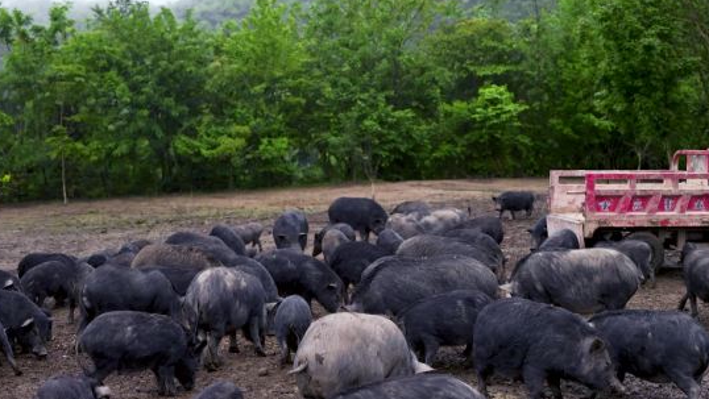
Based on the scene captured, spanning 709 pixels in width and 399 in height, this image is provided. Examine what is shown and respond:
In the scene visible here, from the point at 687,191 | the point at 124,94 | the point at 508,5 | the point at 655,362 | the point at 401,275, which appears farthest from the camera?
the point at 508,5

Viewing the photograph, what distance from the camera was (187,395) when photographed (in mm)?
7902

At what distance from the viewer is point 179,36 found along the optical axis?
30.7 m

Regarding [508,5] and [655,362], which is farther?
[508,5]

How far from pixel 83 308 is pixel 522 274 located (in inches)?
185

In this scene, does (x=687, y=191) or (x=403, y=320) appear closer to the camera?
(x=403, y=320)

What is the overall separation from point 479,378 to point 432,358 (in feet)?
2.29

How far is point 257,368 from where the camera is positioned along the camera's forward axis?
8.82 metres

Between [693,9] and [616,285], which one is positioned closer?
[616,285]

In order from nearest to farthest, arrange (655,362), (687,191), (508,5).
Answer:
(655,362) < (687,191) < (508,5)

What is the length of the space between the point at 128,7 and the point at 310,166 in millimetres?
9219

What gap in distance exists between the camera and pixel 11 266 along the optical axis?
15.9 m

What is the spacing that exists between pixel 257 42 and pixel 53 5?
755 centimetres

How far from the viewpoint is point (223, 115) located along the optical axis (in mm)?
31696

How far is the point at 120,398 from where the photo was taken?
26.2 ft

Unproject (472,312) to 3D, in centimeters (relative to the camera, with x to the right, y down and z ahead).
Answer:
(105, 101, 796)

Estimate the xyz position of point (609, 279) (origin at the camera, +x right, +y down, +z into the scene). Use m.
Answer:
(2.65, 0.84, 9.33)

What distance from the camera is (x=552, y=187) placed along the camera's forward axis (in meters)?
13.5

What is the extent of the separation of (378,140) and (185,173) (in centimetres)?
702

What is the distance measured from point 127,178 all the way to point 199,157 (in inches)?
123

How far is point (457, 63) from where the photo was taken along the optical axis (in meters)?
35.2

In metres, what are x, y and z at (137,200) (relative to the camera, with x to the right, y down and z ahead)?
(-7.03, 0.04, 29.10)

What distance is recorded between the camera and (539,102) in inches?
1361
